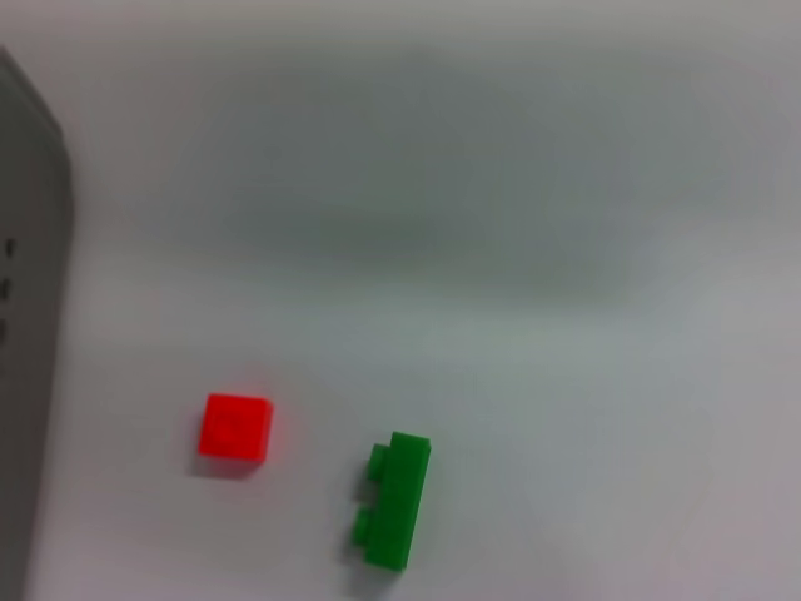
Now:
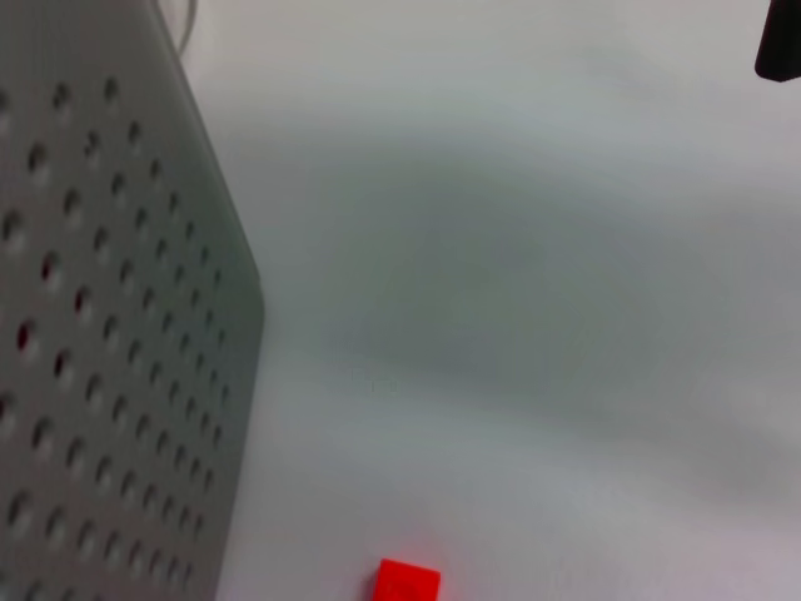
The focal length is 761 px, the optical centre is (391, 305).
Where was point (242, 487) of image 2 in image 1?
[67, 345]
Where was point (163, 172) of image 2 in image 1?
out of view
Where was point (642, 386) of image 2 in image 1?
[460, 206]
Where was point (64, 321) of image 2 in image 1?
out of view
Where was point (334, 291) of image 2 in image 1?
[149, 141]
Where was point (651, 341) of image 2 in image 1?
[469, 161]
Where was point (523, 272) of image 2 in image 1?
[343, 104]
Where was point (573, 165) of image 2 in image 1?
out of view
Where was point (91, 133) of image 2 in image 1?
out of view
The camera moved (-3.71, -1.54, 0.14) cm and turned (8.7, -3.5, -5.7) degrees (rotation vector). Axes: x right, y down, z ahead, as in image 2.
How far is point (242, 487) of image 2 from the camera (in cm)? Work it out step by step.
Match in image 1: (67, 345)
Lens distortion: small
Without the rotation = (67, 345) rotated by (-8.7, 3.5, 5.7) degrees = (108, 430)
Parallax in x = 108 - 242 = -134 px
Pixels from centre = 108 - 391 = -283 px
Depth = (focal length * move right - pixels from centre * move ahead) / parallax = (761 * (-3.71) - (-283) * 0.14) / (-134) = (-2823.31 - (-39.62)) / (-134) = -2783.69 / (-134) = 20.8 cm
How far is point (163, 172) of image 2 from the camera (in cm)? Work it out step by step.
Match in image 1: out of view, so can't triangulate
Depth ≈ 14.4 cm
